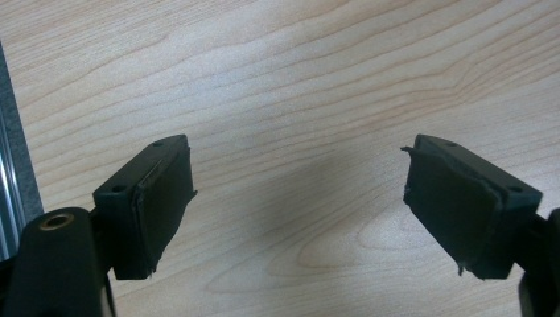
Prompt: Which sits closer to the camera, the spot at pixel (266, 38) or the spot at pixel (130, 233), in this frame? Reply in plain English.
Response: Out of the spot at pixel (266, 38) and the spot at pixel (130, 233), closest to the camera is the spot at pixel (130, 233).

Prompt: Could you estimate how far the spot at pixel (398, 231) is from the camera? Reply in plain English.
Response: The z-distance from the camera to the spot at pixel (398, 231) is 13.5 cm.

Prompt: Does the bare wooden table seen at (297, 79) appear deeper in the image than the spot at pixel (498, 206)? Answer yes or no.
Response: Yes

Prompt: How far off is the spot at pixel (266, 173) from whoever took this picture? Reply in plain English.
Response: The estimated depth of the spot at pixel (266, 173) from the camera is 14.1 cm.

